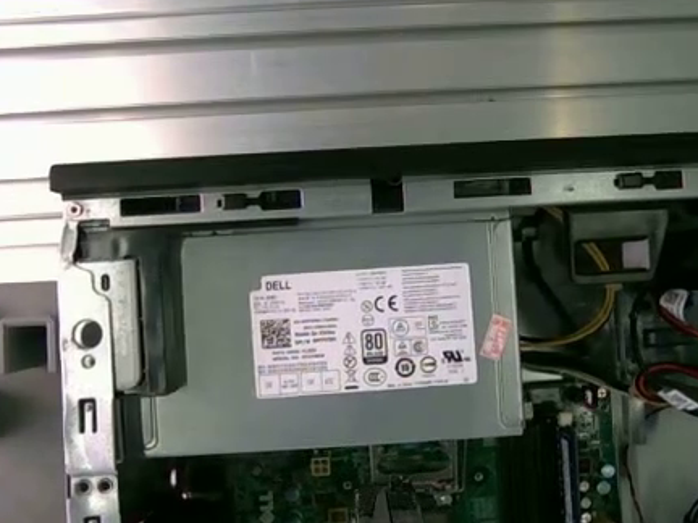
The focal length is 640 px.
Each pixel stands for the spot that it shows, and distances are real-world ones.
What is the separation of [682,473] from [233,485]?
0.264 meters

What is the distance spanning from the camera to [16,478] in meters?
0.368

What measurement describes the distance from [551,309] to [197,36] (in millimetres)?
269

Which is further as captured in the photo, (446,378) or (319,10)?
(319,10)

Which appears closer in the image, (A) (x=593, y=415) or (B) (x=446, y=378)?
(B) (x=446, y=378)

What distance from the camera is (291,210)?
21.5cm

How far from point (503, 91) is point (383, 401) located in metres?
0.241

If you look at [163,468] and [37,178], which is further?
[37,178]

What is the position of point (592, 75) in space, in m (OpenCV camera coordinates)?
(0.150, -0.115, 0.391)

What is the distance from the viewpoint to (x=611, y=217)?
22.9cm

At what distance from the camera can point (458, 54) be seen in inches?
15.36

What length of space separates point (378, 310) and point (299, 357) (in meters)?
0.032

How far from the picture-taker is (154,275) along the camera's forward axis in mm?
214

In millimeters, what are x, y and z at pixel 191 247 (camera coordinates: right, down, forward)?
(-55, -5, 222)

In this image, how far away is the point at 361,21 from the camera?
0.390 meters

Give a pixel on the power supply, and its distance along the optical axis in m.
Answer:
[335, 338], 0.223 m

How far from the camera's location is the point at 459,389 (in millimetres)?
224

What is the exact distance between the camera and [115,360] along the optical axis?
8.24 inches
